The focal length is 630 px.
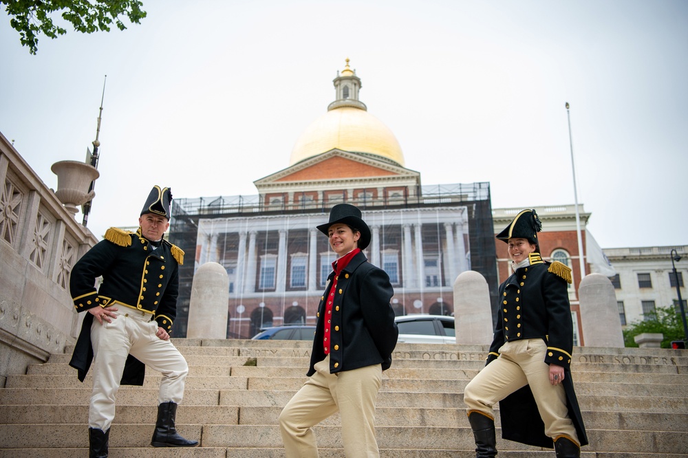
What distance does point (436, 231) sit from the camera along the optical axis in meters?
46.4

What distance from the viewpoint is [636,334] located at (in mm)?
44719

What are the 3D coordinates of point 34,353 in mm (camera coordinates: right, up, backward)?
(-3894, -1572, -7984)

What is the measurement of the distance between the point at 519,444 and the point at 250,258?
134ft

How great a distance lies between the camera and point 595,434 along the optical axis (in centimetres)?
612

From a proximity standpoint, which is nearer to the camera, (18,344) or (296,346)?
(18,344)

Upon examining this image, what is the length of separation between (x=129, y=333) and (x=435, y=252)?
139ft

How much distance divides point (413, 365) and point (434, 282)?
37.2 m

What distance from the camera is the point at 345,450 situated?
4.08m

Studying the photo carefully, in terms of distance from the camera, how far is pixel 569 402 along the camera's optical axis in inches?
188

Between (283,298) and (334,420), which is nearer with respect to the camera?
(334,420)

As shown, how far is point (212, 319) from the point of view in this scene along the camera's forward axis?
39.9ft

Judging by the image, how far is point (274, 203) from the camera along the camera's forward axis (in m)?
56.5

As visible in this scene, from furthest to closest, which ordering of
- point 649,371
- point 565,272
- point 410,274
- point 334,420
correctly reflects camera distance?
point 410,274 > point 649,371 > point 334,420 > point 565,272

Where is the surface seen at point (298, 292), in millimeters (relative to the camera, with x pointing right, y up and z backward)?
(-3243, -4579, -45625)

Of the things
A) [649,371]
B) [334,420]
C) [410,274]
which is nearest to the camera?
[334,420]

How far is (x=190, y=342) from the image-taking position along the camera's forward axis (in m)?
10.2

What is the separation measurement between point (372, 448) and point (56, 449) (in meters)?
2.99

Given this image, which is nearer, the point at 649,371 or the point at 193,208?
the point at 649,371

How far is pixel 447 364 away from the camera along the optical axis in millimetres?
9188

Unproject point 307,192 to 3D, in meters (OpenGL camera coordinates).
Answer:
(-3.39, 3.45, -59.47)

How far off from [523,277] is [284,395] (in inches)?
123

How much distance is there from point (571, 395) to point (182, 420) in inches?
147
